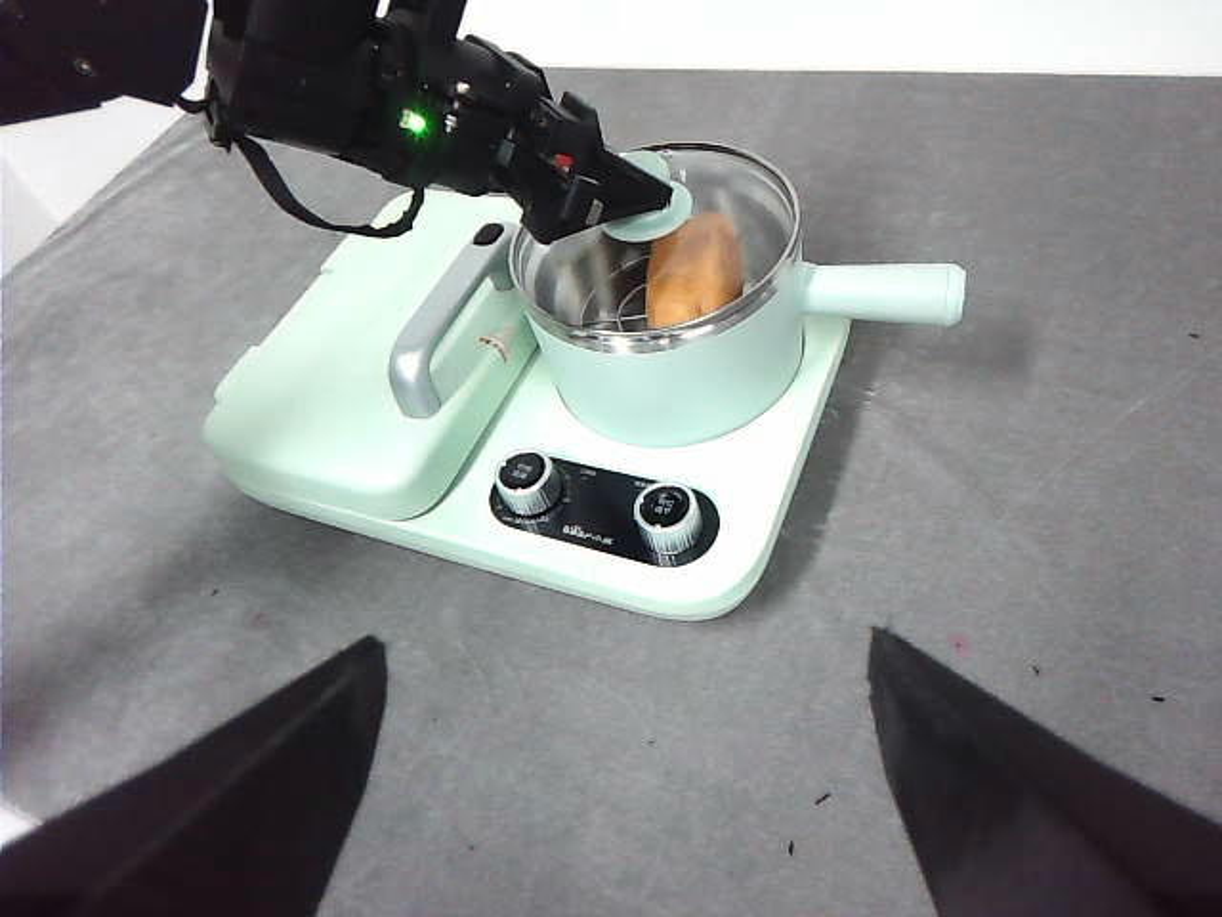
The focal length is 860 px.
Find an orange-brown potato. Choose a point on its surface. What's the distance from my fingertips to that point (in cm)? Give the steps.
Where the fingertips would meet: at (633, 662), depth ~ 12.3 cm
Orange-brown potato: at (694, 277), depth ~ 45.5 cm
Forward = object depth - fingertip depth = 45.5 - 12.3 = 33.2 cm
Right of the fingertips ~ 3.5 cm
Down from the fingertips ~ -12.4 cm
Straight-line distance = sqrt(forward**2 + right**2 + down**2) = sqrt(33.2**2 + 3.5**2 + (-12.4)**2) = 35.6 cm
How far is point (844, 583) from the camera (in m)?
0.47
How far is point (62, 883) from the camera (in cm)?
6.7
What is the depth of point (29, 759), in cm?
51.0
